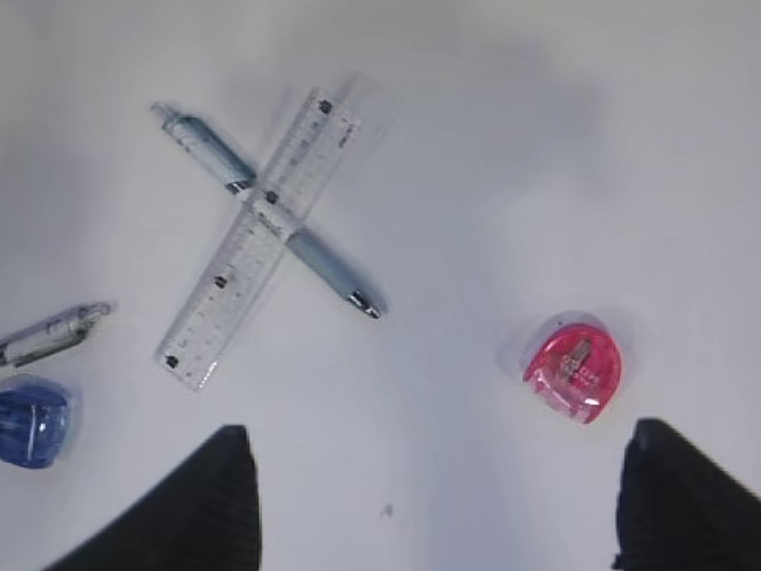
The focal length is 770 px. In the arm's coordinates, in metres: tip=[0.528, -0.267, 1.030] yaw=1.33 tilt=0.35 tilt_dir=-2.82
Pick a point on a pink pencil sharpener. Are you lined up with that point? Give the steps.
Pink pencil sharpener: at (573, 367)
Spot straight below the gripper: (523, 271)
Gap right in the image ≈ 0.024 m
Gap up in the image ≈ -0.039 m
Image right, in the arm's axes = (cos(yaw), sin(yaw)) = (cos(1.33), sin(1.33)) = (0.238, 0.971)
Image up, in the arm's axes = (-sin(yaw), cos(yaw)) = (-0.971, 0.238)
Move = gap right · image right + gap up · image up = 0.024 · (0.238, 0.971) + (-0.039) · (-0.971, 0.238) = (0.044, 0.014) m
New position = tip + move = (0.528, -0.267) + (0.044, 0.014) = (0.572, -0.253) m
Distance to move = √(0.044² + 0.014²) = 0.046 m
Lined up (within 0.02 m)? 0.046 ≥ 0.02, so no
